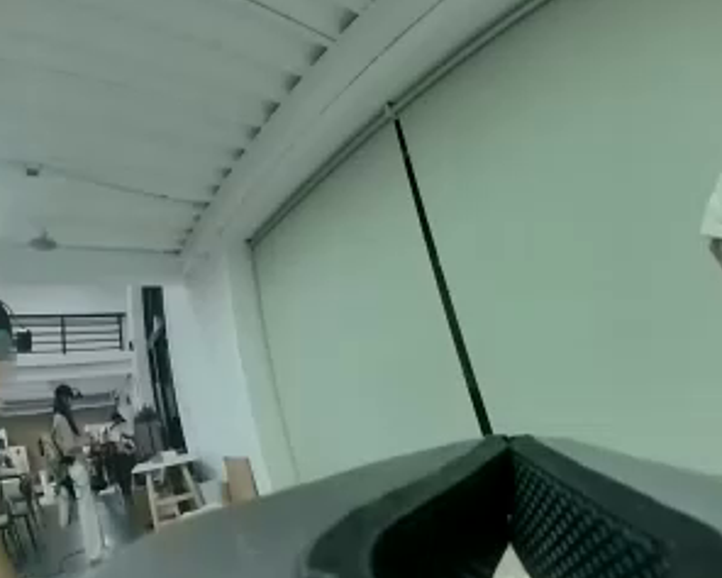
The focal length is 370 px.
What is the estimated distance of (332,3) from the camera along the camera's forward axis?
1478 mm

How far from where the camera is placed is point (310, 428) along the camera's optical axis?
2499 millimetres

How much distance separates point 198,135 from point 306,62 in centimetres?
84.8

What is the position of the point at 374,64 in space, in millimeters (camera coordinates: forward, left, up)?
(1593, -6, 1045)

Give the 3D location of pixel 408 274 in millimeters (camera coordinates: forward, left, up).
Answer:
(1742, -218, 68)

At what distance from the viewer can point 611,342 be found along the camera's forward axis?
1.03 metres

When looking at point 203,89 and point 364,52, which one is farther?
point 203,89

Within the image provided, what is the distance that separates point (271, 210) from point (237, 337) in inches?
37.17

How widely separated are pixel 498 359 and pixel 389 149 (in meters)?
1.18

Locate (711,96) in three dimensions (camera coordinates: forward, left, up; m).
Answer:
(0.708, -1.052, 0.623)

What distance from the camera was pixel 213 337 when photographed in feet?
10.63

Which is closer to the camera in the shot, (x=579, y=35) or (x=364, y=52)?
(x=579, y=35)

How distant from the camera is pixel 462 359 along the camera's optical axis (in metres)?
1.49

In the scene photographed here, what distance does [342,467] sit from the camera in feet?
7.40

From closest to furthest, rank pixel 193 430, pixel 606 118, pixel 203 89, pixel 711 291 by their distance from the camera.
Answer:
1. pixel 711 291
2. pixel 606 118
3. pixel 203 89
4. pixel 193 430

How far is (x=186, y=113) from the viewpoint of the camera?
6.706 ft

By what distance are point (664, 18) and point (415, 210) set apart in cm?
132.3

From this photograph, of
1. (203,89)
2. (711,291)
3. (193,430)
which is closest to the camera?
(711,291)

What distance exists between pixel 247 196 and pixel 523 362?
2.05 meters

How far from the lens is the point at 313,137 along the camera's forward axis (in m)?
2.05

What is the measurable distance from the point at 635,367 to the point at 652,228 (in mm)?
475

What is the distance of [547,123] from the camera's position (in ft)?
3.86
